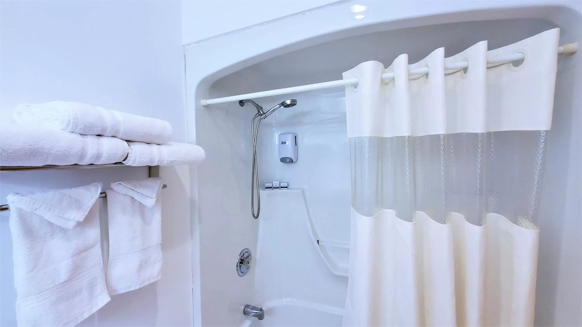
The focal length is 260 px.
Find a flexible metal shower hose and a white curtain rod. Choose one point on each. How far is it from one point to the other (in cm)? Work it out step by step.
Flexible metal shower hose: at (255, 168), depth ~ 153.2 cm
White curtain rod: at (354, 80), depth ~ 87.6 cm
Gap across the image ~ 52.2 cm
Depth gap = 153.2 - 87.6 = 65.6 cm
Straight-line distance = sqrt(gap across the image**2 + depth gap**2) = sqrt(52.2**2 + 65.6**2) = 83.8 cm
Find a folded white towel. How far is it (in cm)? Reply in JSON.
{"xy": [94, 121], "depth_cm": 63.4}
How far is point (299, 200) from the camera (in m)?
1.634
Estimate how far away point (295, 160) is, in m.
1.689
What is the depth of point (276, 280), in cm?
165.0
